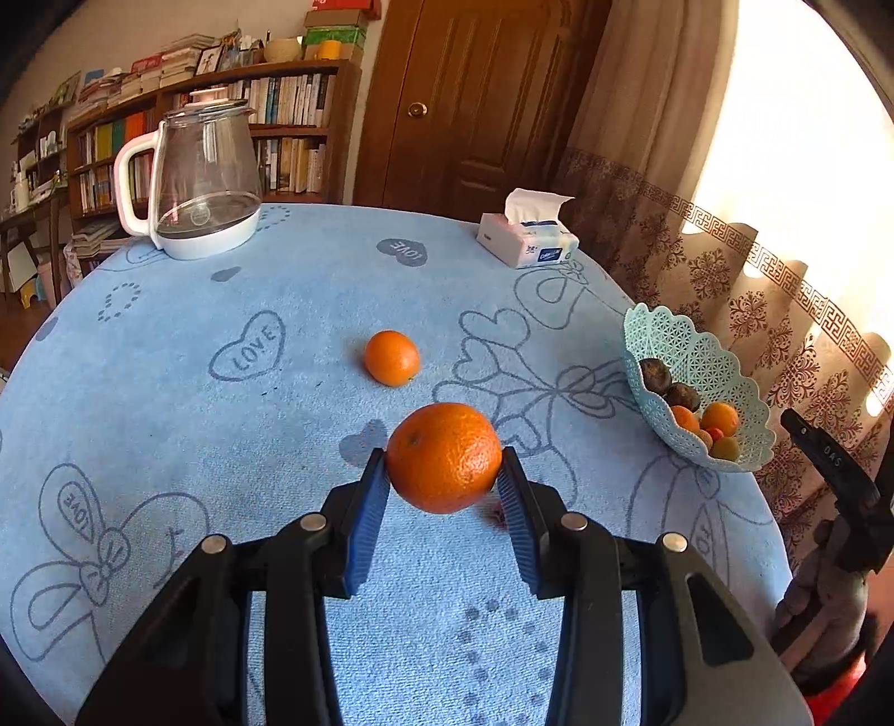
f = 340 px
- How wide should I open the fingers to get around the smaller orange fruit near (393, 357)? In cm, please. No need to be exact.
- 4 cm
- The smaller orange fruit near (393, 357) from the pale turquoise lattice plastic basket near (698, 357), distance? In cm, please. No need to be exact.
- 36 cm
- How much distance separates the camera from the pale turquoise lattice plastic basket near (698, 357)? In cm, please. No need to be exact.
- 33 cm
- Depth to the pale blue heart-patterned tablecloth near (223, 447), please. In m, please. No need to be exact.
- 0.18 m
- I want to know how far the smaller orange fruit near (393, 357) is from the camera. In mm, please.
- 231 mm
